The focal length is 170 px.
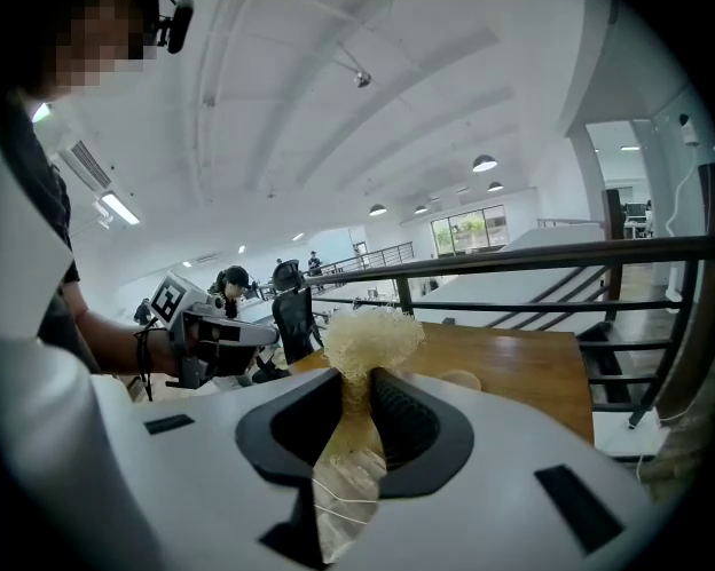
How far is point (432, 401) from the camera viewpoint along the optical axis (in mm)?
61

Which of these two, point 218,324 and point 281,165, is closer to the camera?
point 218,324

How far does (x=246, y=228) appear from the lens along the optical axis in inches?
159.44

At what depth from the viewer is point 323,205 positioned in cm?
486.7

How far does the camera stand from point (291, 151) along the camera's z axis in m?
2.923

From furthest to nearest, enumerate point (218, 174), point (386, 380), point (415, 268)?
point (218, 174) > point (415, 268) > point (386, 380)

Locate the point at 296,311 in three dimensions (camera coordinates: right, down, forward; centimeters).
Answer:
(-43.6, 18.8, 117.8)

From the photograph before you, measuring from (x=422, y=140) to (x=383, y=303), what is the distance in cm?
441.6

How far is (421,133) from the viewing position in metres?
3.038

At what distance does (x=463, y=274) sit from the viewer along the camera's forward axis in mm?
699

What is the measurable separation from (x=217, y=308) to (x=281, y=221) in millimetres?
5000

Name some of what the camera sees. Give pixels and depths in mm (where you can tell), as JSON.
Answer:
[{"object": "bowl", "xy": [458, 380], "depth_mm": 400}, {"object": "pale mesh scrubber", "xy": [372, 336]}]

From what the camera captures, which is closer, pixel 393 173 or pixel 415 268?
pixel 415 268

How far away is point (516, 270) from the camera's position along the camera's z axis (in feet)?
1.743

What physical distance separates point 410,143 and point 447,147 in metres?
1.084

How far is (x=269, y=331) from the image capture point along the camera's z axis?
0.223m

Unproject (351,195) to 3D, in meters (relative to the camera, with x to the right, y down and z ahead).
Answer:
(-0.197, -2.889, 5.112)

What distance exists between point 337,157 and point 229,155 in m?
2.375
